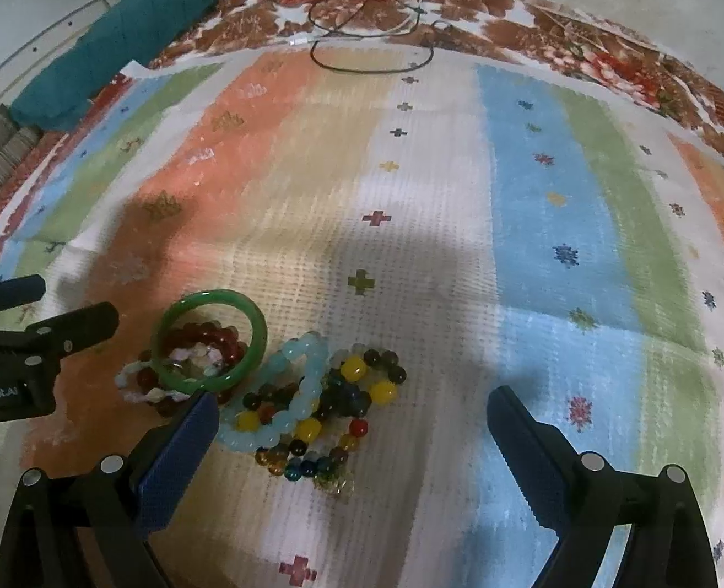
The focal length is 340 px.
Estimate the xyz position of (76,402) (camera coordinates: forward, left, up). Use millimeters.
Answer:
(167, 201, -75)

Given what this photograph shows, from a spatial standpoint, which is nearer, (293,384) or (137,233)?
(293,384)

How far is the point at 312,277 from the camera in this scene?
0.212 meters

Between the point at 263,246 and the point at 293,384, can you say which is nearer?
the point at 293,384

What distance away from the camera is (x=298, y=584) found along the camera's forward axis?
0.125 metres

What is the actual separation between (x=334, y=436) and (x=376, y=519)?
0.163 ft

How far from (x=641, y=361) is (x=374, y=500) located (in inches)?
7.63

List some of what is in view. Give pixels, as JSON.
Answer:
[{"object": "green bangle", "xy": [211, 340]}, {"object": "bracelets", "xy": [304, 398]}]

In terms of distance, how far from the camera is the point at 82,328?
0.356 feet

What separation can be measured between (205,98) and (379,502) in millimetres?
469

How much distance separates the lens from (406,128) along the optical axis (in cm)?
29.2

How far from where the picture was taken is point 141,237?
0.794 feet

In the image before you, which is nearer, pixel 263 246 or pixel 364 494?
pixel 364 494

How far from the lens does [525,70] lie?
0.382m

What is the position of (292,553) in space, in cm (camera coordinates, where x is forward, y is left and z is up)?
(13.4, 3.6, -13.3)

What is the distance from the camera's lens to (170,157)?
0.294 meters

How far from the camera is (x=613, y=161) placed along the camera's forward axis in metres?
0.278

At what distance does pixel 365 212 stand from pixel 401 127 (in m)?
0.120
